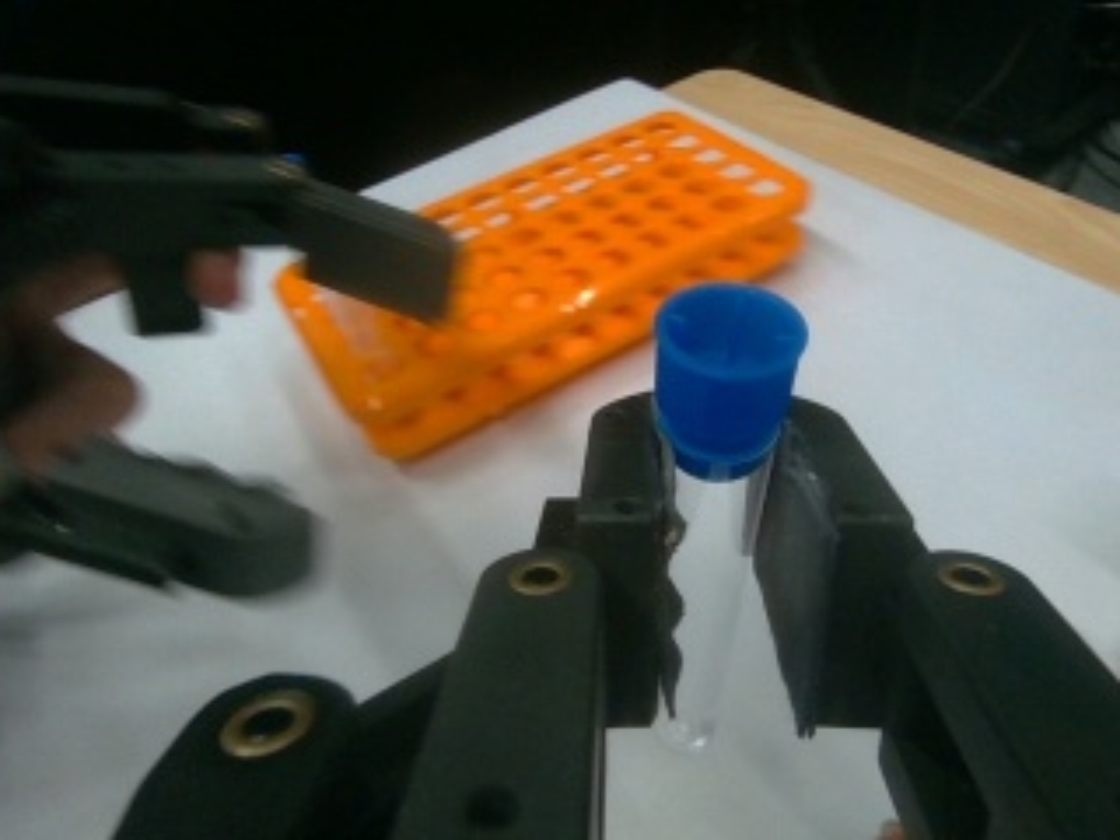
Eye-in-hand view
In camera depth, does carrying the blue cap located at (733, 330) to the orange rack located at (645, 215) take it farther from the lens or closer to the lens?
=> Farther
Please say which way the blue cap located at (733, 330) must be moved horizontally for it to be centred in this photo.
=> Left
Does the width of the blue cap located at (733, 330) fall short of 30 mm? Answer yes or no.
=> Yes
